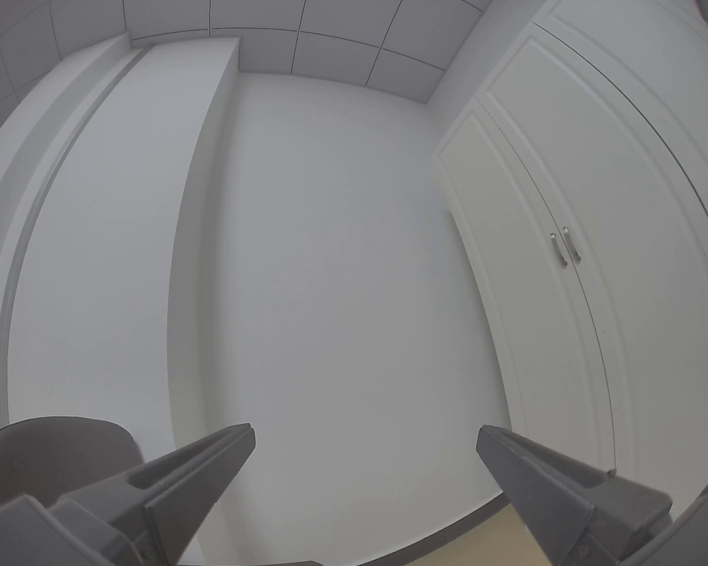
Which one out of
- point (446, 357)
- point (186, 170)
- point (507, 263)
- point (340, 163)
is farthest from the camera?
point (340, 163)

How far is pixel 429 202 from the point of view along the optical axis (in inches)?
54.24

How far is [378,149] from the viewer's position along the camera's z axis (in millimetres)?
1434

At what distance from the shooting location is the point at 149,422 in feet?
1.331

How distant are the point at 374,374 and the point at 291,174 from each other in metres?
0.998

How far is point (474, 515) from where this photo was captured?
0.732 meters

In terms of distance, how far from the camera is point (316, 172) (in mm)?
1209

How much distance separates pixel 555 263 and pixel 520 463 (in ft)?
2.640

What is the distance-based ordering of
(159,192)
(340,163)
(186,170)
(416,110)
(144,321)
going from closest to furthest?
(144,321) → (159,192) → (186,170) → (340,163) → (416,110)

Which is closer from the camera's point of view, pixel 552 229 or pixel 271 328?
pixel 552 229

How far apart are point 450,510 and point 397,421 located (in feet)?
1.635

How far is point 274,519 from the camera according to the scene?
0.578 meters

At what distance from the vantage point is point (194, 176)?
30.12 inches

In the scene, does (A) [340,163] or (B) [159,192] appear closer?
(B) [159,192]

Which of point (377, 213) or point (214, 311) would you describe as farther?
point (377, 213)

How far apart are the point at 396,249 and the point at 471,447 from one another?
3.127ft

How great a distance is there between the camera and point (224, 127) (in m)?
1.173

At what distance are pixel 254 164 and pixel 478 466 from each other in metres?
1.760

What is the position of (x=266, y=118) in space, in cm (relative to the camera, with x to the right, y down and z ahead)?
(-51.7, -97.5, 128.2)

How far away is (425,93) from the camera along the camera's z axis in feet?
6.054

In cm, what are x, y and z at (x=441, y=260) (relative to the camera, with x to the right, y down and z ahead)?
(44.3, -12.1, 122.0)

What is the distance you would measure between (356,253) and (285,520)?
1070 mm

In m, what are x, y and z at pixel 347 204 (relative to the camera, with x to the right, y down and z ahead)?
(-0.034, -0.380, 1.178)
